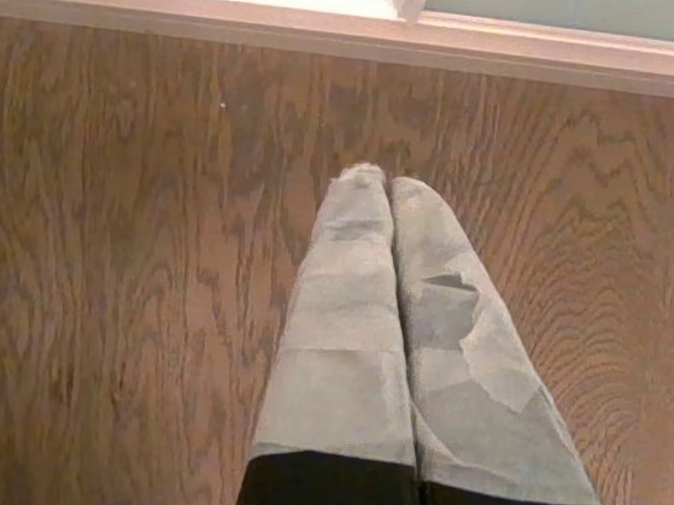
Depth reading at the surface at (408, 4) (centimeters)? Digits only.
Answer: 49.4
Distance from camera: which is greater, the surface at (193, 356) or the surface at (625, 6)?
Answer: surface at (193, 356)
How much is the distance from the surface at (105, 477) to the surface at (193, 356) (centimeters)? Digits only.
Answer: 11.4
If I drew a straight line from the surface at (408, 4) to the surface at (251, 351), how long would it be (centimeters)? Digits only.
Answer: 27.7
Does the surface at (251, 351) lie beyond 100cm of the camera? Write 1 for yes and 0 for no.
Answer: 0
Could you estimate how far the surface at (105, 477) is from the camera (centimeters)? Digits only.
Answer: 58.7
